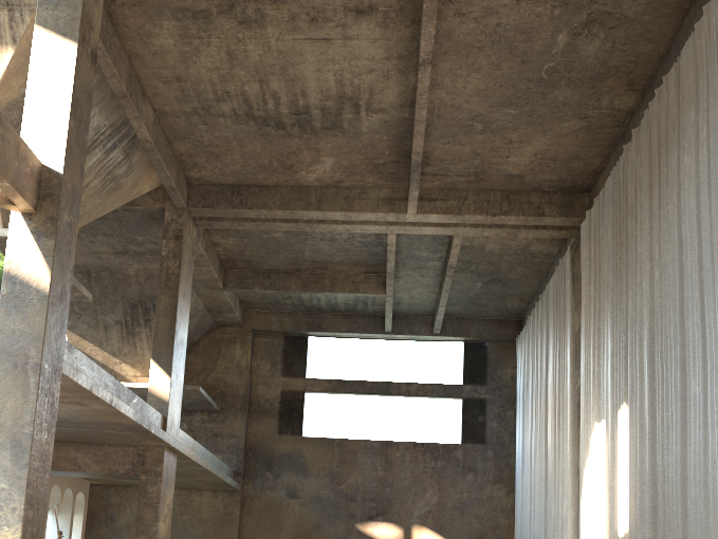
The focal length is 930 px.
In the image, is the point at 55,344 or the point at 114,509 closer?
the point at 55,344

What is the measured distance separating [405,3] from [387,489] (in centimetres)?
1649

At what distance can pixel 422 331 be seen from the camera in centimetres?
2783

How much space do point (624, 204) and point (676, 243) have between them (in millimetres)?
3154

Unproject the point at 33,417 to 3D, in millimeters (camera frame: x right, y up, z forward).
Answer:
(-3825, -1726, 10590)

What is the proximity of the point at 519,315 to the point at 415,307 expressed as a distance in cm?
308

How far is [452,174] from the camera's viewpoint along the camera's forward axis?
61.3ft

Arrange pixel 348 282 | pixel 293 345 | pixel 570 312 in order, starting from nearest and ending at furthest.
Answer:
1. pixel 570 312
2. pixel 348 282
3. pixel 293 345

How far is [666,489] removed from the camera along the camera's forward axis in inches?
475

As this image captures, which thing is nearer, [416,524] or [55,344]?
[55,344]

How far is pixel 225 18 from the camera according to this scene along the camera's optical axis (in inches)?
551

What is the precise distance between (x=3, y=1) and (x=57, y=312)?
471 centimetres

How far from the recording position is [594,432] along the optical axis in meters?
16.3

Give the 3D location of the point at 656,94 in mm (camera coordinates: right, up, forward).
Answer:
(4227, 2449, 14067)

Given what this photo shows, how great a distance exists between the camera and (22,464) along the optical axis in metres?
10.4

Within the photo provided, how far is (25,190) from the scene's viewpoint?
36.4ft

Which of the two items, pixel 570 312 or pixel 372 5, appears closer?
pixel 372 5

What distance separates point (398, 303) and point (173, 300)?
9536 mm

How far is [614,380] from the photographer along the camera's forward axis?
15227 millimetres

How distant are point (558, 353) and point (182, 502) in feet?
40.0

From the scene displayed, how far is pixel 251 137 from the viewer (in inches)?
689

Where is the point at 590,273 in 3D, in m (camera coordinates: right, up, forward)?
(4.32, -0.10, 17.86)

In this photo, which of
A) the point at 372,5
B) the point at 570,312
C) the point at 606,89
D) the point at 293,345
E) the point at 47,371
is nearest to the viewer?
the point at 47,371
